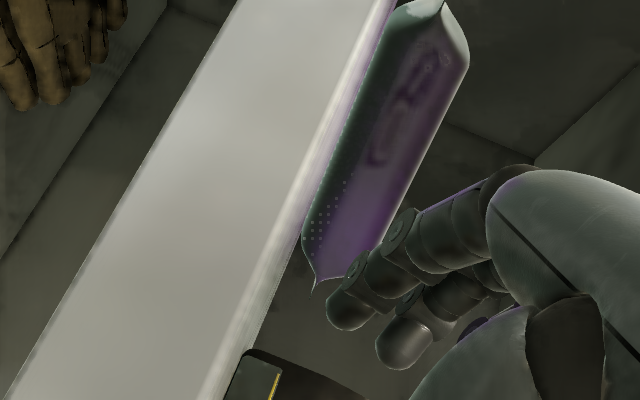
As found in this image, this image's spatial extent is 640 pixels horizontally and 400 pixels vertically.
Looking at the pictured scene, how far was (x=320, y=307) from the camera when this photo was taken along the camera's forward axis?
1.675 feet

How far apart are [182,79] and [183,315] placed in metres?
0.524

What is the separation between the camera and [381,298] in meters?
0.190

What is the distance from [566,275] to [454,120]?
52.9 cm

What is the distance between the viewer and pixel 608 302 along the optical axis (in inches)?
3.07

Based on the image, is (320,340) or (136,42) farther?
(136,42)

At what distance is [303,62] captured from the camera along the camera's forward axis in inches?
4.05

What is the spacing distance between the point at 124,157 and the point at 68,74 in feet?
0.433

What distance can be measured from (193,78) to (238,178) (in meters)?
0.020

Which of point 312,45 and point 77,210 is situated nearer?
point 312,45

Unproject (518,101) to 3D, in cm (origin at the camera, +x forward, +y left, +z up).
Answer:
(54.5, -18.1, 9.0)

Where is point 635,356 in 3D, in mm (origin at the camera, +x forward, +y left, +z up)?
(69, -36, -18)

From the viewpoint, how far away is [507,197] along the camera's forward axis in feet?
0.390

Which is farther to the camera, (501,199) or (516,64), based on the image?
(516,64)

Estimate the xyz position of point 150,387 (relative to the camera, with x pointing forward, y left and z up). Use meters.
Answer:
(0.078, 0.022, -0.025)

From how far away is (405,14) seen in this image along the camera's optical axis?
338 mm

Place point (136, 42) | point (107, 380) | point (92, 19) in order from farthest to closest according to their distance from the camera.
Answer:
1. point (136, 42)
2. point (92, 19)
3. point (107, 380)

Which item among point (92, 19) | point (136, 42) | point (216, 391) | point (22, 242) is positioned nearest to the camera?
point (216, 391)

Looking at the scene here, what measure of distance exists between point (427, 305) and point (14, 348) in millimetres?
385

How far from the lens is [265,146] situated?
9.5cm

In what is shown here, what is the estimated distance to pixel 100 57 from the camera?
1.505ft

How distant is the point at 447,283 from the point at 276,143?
0.367 ft

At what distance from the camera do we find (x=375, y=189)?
34.9cm
